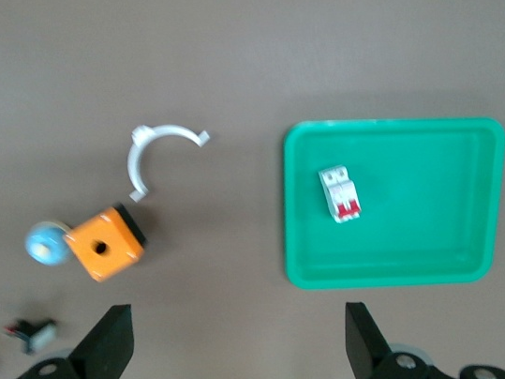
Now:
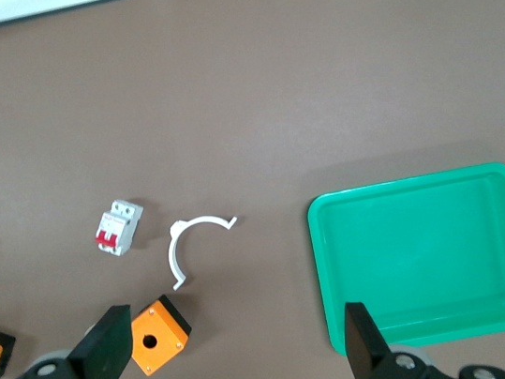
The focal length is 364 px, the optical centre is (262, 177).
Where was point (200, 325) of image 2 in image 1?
[157, 238]
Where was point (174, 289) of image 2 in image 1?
[133, 199]
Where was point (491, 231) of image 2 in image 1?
[465, 187]
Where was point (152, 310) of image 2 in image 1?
[106, 217]
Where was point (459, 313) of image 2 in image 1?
[415, 261]
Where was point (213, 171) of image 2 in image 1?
[189, 78]
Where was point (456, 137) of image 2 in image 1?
[456, 84]
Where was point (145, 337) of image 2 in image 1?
[96, 243]
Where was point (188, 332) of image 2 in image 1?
[143, 244]
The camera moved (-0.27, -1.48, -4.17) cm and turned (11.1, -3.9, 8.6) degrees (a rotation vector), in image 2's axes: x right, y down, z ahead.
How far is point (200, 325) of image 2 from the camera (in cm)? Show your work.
In image 1: (157, 238)
Lens distortion: small
With the camera's turn undone = (157, 238) rotated by (-11.1, 3.9, -8.6) degrees = (194, 326)
Parallax in x = 194 - 200 = -6 px, too small to triangulate
Estimated depth: about 60.0 cm
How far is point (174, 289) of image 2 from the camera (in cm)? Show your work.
In image 1: (133, 199)
Lens distortion: small
With the camera's turn undone = (133, 199) rotated by (-11.1, 3.9, -8.6) degrees = (166, 288)
Parallax in x = 166 - 174 = -8 px, too small to triangulate
Estimated depth: about 59.4 cm
